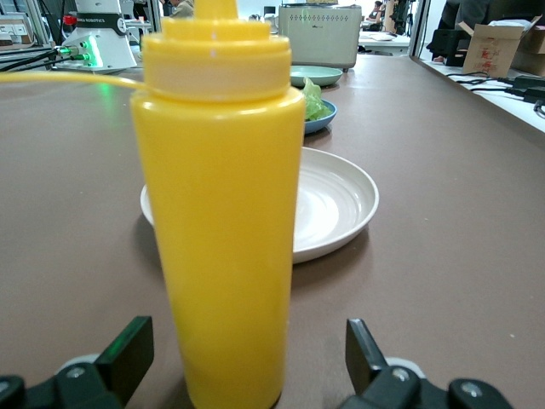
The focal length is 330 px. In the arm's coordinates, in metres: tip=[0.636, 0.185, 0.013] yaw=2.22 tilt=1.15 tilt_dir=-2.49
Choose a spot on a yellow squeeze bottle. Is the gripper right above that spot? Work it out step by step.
Yellow squeeze bottle: pixel (218, 112)
Going straight down, the gripper lands at: (254, 352)
Gap right in the image ≈ -0.003 m
Gap up in the image ≈ -0.035 m (measured parallel to the ground, though from here the point appears above the landing spot)
Image right, in the arm's axes = (cos(yaw), sin(yaw)) = (cos(2.22), sin(2.22)) = (-0.605, 0.797)
Image up, in the arm's axes = (-sin(yaw), cos(yaw)) = (-0.797, -0.605)
Move = gap right × image right + gap up × image up = -0.003 × (-0.605, 0.797) + (-0.035) × (-0.797, -0.605) = (0.030, 0.019) m
Goal = tip + move = (0.636, 0.185) + (0.030, 0.019) = (0.666, 0.204) m
Length of the move = √(0.030² + 0.019²) = 0.036 m
Lined up (within 0.02 m)? 0.036 ≥ 0.02, so no
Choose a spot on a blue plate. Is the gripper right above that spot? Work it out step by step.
Blue plate: pixel (311, 125)
Going straight down, the gripper lands at: (254, 352)
Gap right in the image ≈ 0.065 m
Gap up in the image ≈ 0.337 m
Image right, in the arm's axes = (cos(yaw), sin(yaw)) = (cos(2.22), sin(2.22)) = (-0.605, 0.797)
Image up, in the arm's axes = (-sin(yaw), cos(yaw)) = (-0.797, -0.605)
Move = gap right × image right + gap up × image up = 0.065 × (-0.605, 0.797) + 0.337 × (-0.797, -0.605) = (-0.308, -0.152) m
Goal = tip + move = (0.636, 0.185) + (-0.308, -0.152) = (0.328, 0.033) m
Length of the move = √((-0.308)² + (-0.152)²) = 0.343 m
Lined up (within 0.02 m)? 0.343 ≥ 0.02, so no
